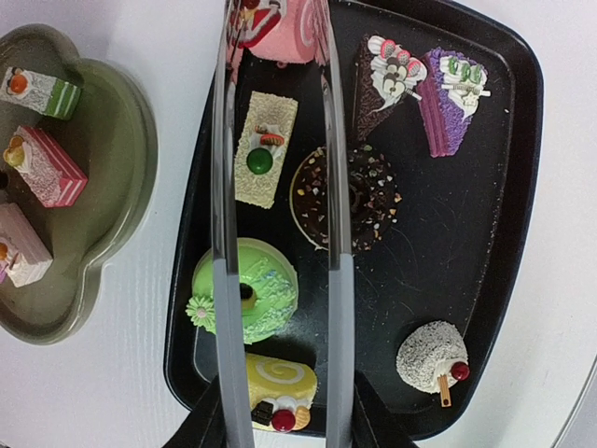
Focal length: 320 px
**So is the chocolate doughnut near (374, 196) left of the fingers, or right of them?**
right

**Say whether the arm needs to shift left or right to align with the pink cake near (50, 173).**
left

**Along the tool's pointing axis, how far past the tip is the pink cake near (50, 173)?**
approximately 0.11 metres

**from the fingertips, is the black tray near (446, 261) under 0.26 metres away
True or false?**
true

**Robot, how far forward along the gripper's pointing direction is the chocolate doughnut near (374, 196) from your fingertips?**
approximately 0.11 metres

**Give the up/down error between the gripper's forward axis and the pink cake near (50, 173), measured in the wrist camera view.**
up 0.04 metres

**which way in the cam pic up or down so the jaws face the chocolate doughnut near (374, 196)**
up

